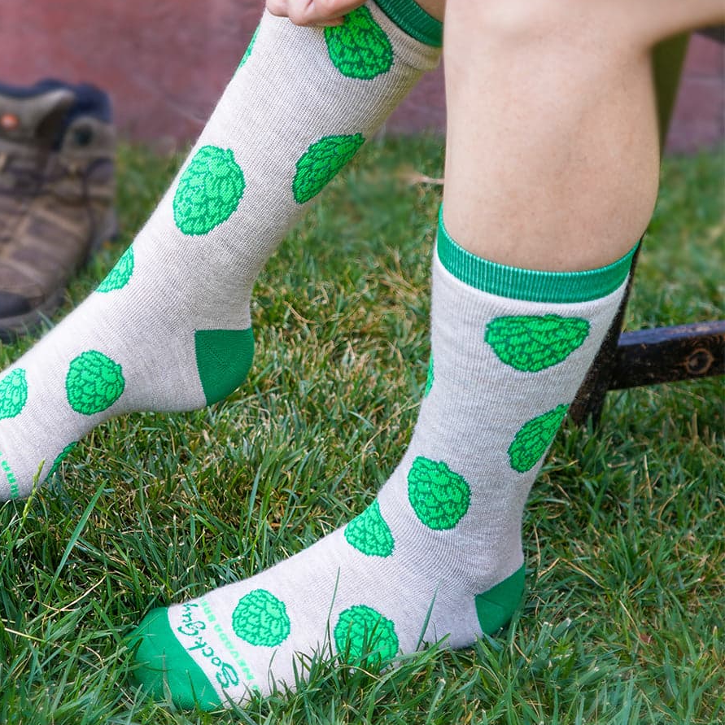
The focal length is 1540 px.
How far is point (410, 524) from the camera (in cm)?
79.4
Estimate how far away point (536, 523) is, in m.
0.91
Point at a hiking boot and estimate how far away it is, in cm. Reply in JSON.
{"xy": [9, 212], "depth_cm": 120.7}
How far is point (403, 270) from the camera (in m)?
1.15
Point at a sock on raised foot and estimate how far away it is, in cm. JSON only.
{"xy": [180, 262], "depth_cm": 81.4}
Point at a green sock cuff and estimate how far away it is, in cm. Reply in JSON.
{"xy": [529, 279], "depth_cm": 70.7}
